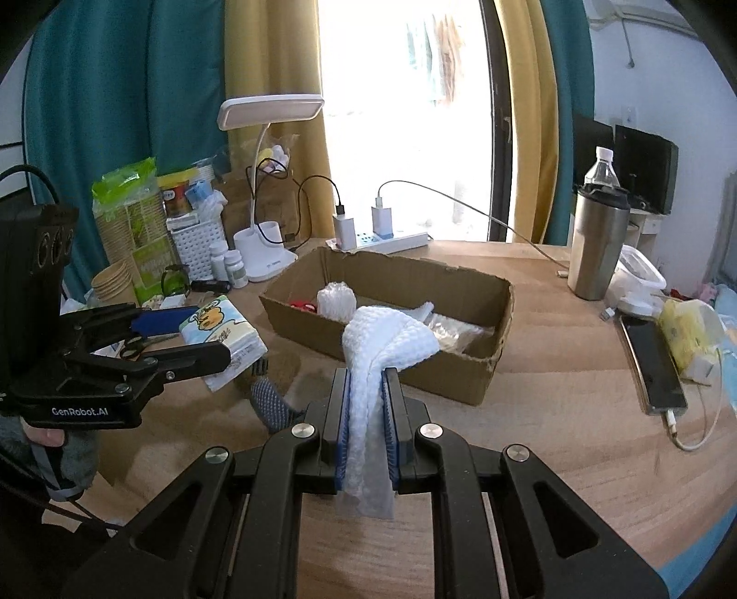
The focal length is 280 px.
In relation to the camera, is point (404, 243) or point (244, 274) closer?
point (244, 274)

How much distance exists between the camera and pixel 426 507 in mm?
164

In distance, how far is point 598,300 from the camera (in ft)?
1.077

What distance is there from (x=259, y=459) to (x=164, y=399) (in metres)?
0.288

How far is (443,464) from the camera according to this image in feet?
0.209

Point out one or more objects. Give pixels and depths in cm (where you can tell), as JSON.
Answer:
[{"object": "wooden tabletop", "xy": [552, 437], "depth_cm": 18.8}, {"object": "white bubble-wrap roll", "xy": [336, 298], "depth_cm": 29.3}, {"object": "flat clear-wrapped packet", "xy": [454, 330]}]

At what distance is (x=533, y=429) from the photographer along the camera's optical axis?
0.201m

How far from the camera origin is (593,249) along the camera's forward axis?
0.969ft

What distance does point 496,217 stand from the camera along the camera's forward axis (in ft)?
4.032

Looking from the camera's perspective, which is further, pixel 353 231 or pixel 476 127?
pixel 476 127

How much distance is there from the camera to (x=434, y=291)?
1.087 feet

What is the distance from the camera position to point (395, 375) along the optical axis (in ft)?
0.370

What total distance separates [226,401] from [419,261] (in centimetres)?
26.7

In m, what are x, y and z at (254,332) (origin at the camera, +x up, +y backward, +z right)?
(-0.019, -0.162, -0.067)

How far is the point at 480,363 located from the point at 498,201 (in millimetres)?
1246

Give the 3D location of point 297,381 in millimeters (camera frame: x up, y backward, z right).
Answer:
(-84, -283, -69)

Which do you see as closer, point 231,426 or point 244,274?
point 231,426

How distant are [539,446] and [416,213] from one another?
6.369 ft
